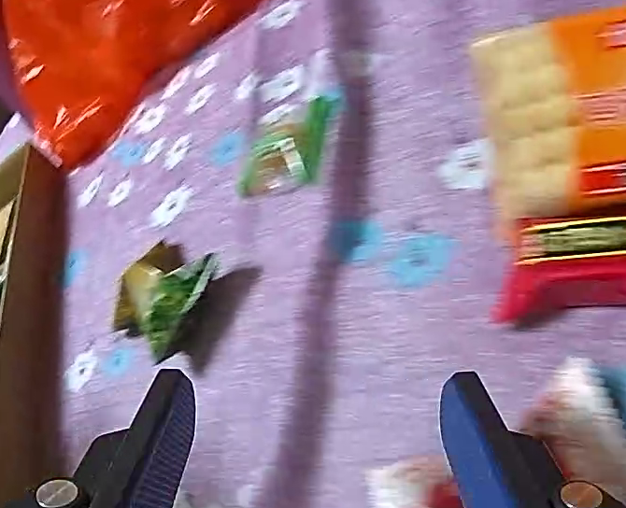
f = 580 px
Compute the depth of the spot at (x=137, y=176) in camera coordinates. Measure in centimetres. ~33.9 cm
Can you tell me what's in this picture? Two dark gripper fingers reach over a purple flowered cloth scattered with a crumpled green and gold wrapper, a small green and clear packet, and red and orange packages, with a brown box edge at the left.
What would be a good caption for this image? A gripper hovers over snack-like packages on a purple flowered cloth.
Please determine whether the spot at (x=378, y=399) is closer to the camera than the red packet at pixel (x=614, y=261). no
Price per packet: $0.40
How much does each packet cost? Each packet costs $0.40.
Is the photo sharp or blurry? Rather blurry
